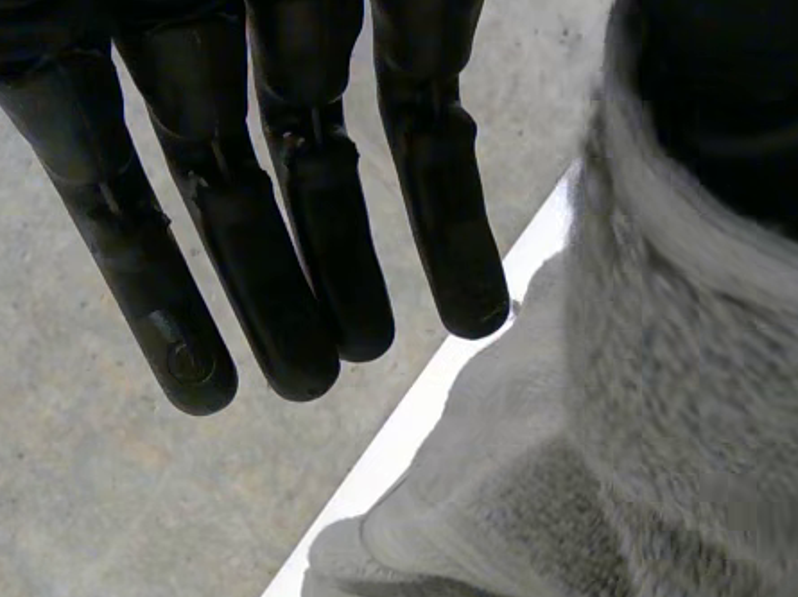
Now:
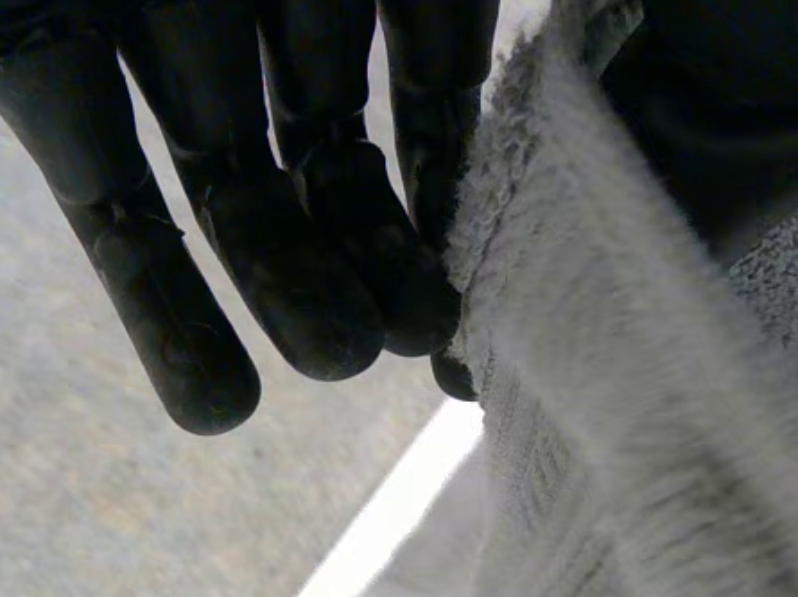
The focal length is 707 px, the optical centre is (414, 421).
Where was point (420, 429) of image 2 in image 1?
[433, 350]
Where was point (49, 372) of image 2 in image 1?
[61, 312]
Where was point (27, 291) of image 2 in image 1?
[32, 234]
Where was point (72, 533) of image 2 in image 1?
[97, 466]
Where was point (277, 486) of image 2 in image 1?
[290, 414]
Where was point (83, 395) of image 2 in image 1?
[95, 333]
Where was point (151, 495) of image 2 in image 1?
[169, 428]
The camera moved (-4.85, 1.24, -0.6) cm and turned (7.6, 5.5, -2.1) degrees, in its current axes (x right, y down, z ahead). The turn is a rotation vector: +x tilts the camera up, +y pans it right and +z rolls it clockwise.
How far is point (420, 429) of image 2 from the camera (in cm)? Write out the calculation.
Match in image 1: (433, 350)
Lens distortion: small
Corrected for the turn = (433, 350) rotated by (-7.6, -5.5, 2.1) degrees = (366, 444)
Disparity in x = 366 − 420 = -54 px
Pixels from centre = 366 − 414 = -48 px
Depth = (focal length × move right − pixels from centre × move ahead) / disparity = (707 × (-4.85) − (-48) × (-0.6)) / (-54) = (-3428.95 − 28.8) / (-54) = -3457.75 / (-54) = 64.0 cm
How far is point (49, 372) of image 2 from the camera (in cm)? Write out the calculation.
Match in image 1: (61, 312)
Lens distortion: small
Corrected for the turn = (61, 312) rotated by (-7.6, -5.5, 2.1) degrees = (-20, 389)
Disparity in x = -20 − 49 = -69 px
Pixels from centre = -20 − 414 = -434 px
Depth = (focal length × move right − pixels from centre × move ahead) / disparity = (707 × (-4.85) − (-434) × (-0.6)) / (-69) = (-3428.95 − 260.4) / (-69) = -3689.35 / (-69) = 53.5 cm
